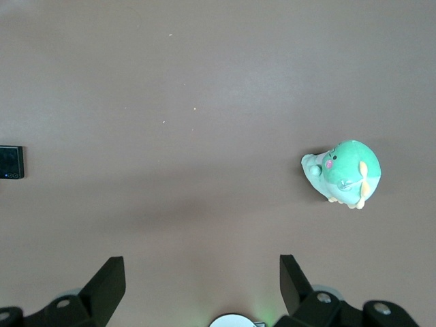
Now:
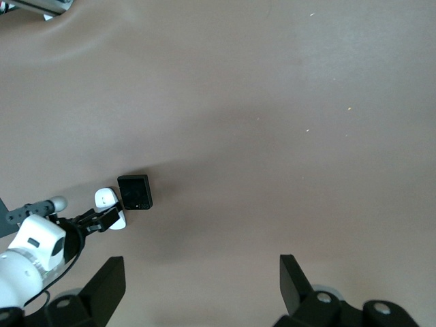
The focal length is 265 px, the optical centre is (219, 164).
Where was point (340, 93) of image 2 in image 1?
[189, 96]
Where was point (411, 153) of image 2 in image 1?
[238, 149]
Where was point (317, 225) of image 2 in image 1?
[169, 204]
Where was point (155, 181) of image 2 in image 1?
[30, 153]
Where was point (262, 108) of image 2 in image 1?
[130, 100]
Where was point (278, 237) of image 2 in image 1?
[137, 213]
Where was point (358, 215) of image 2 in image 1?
[201, 197]
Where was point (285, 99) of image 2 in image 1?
[148, 95]
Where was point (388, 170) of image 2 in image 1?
[222, 161]
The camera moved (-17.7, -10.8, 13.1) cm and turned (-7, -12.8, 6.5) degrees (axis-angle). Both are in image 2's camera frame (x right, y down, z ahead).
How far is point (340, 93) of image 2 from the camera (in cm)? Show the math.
Same point in image 1: (189, 96)
Lens distortion: small
With the camera's turn undone = (189, 96) rotated by (7, 12.8, -6.5) degrees = (239, 61)
Shift in x = 239 - 340 = -101 px
Pixels from centre = 239 - 219 = 20 px
Depth = (focal length · move right - pixels from centre · move ahead) / shift = (265 · (-17.7) - 20 · 13.1) / (-101) = (-4690.5 - 262) / (-101) = -4952.5 / (-101) = 49.0 cm
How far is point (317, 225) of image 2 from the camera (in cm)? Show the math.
Same point in image 1: (169, 204)
Lens distortion: small
With the camera's turn undone = (169, 204) rotated by (7, 12.8, -6.5) degrees = (232, 173)
Shift in x = 232 - 317 = -85 px
Pixels from centre = 232 - 219 = 13 px
Depth = (focal length · move right - pixels from centre · move ahead) / shift = (265 · (-17.7) - 13 · 13.1) / (-85) = (-4690.5 - 170.3) / (-85) = -4860.8 / (-85) = 57.2 cm
